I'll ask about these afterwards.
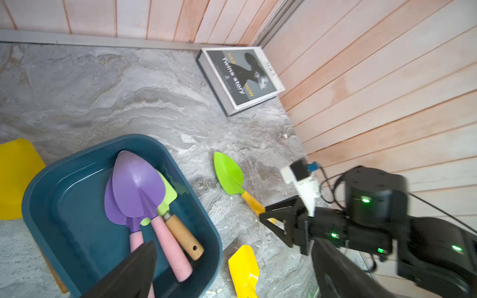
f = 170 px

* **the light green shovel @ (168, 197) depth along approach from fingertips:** 17.3 centimeters.
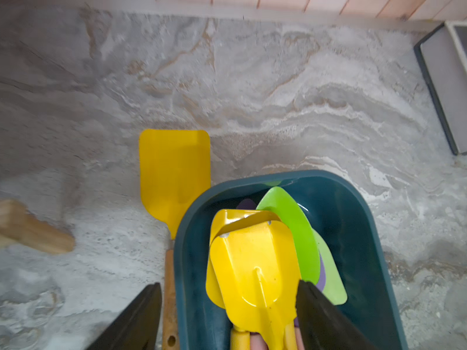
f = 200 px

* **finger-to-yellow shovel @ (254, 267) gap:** 5.5 centimeters.
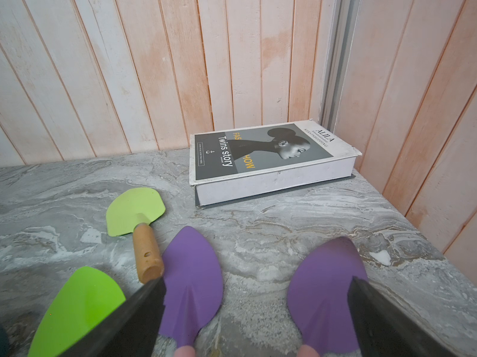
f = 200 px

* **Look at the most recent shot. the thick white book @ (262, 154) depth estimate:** 33.8 centimeters.
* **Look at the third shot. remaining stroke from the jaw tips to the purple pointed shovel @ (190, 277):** 8.0 centimeters.
